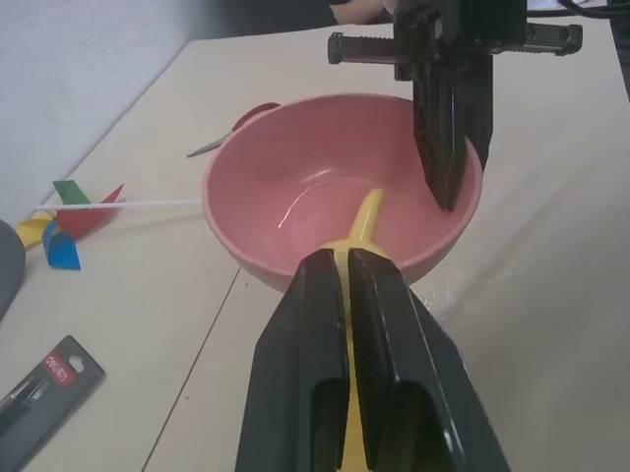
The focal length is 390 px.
**Question:** Does the gap between the lens and the surface at 53,443 exceed 10cm? Answer yes or no.
**Answer:** Yes

**Question:** How far away from the viewer does the surface at 56,49 sit?
**Answer:** 55.2cm

**Question:** Does the surface at 182,356 appear closer to the camera than the surface at 89,21 in this picture? Answer yes or no.
**Answer:** Yes

**Question:** Say how much deeper the surface at 172,278 sits than the surface at 337,288.
**Answer:** 29.5cm

**Question:** Depth to the surface at 144,438, please.
**Answer:** 27.7cm

